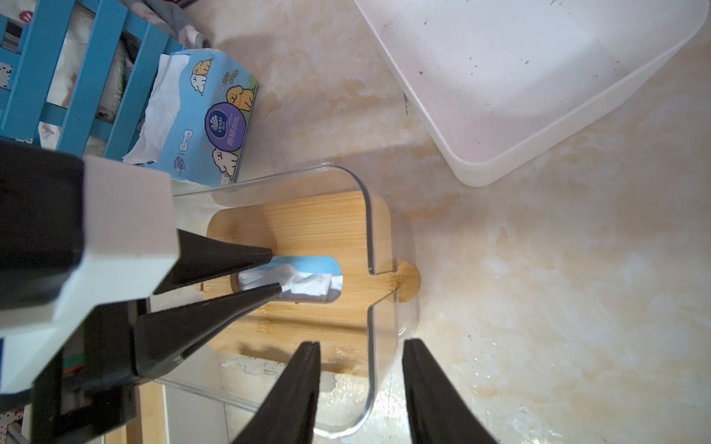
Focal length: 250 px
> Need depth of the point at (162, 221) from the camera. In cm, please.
~7.2cm.
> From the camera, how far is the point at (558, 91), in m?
~0.179m.
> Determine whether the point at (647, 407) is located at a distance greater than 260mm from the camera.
No.
